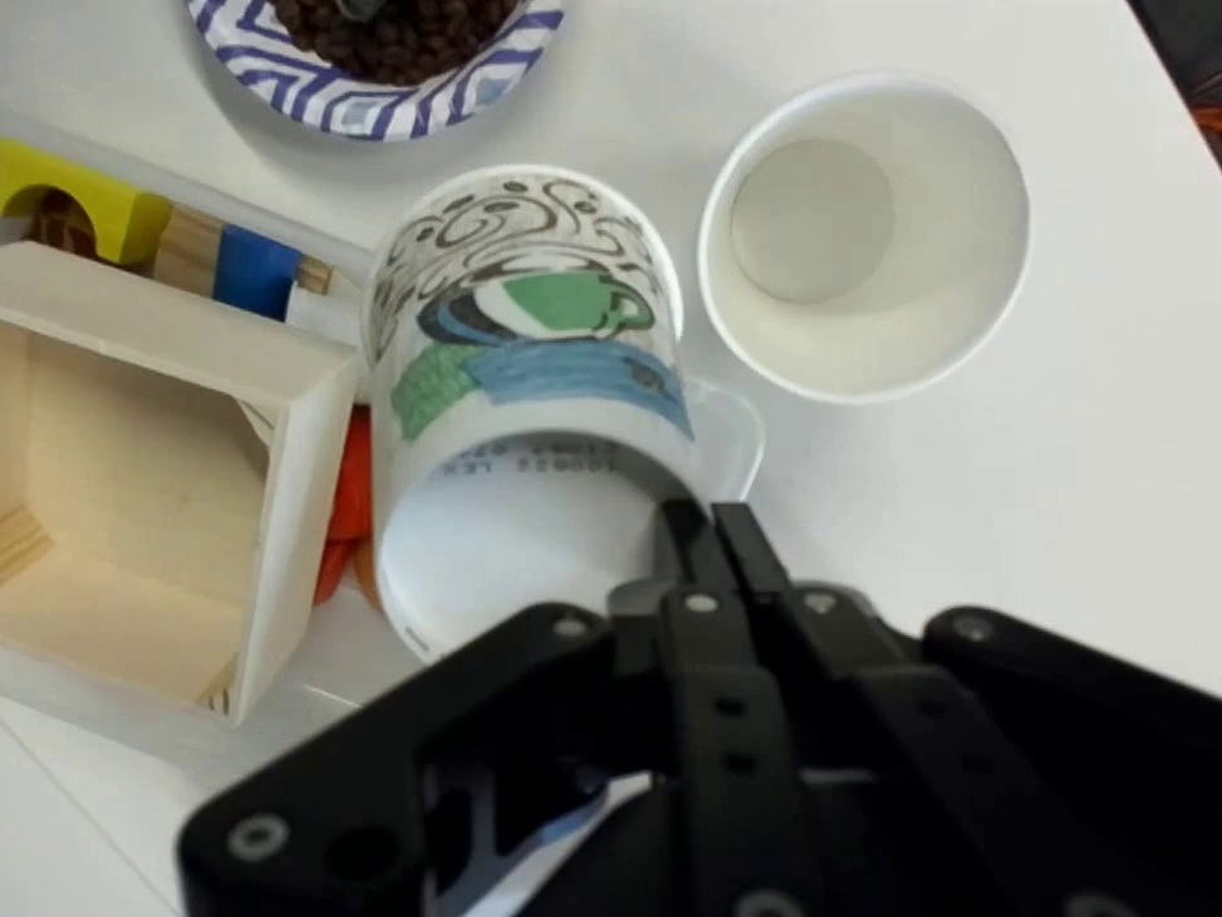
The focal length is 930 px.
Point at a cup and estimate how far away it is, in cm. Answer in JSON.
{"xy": [862, 243], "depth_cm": 34.6}
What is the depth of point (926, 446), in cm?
37.6
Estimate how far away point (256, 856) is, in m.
0.083
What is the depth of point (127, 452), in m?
0.370
